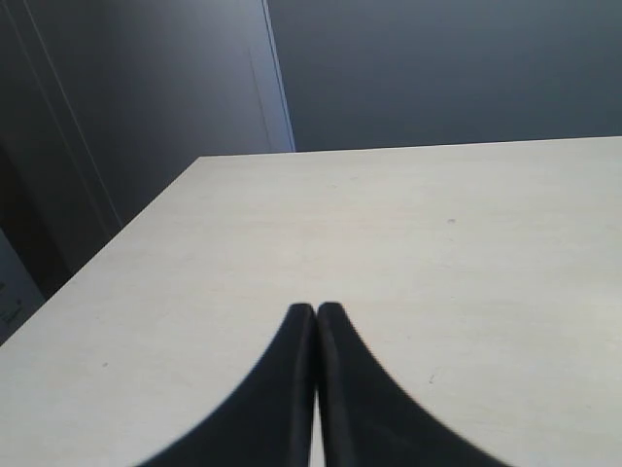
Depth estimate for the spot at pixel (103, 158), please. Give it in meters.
The spot at pixel (103, 158) is at a depth of 1.33 meters.
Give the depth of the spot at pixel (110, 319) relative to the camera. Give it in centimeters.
In camera coordinates, the spot at pixel (110, 319) has a depth of 46 centimeters.
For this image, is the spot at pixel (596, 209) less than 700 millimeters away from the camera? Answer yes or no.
Yes
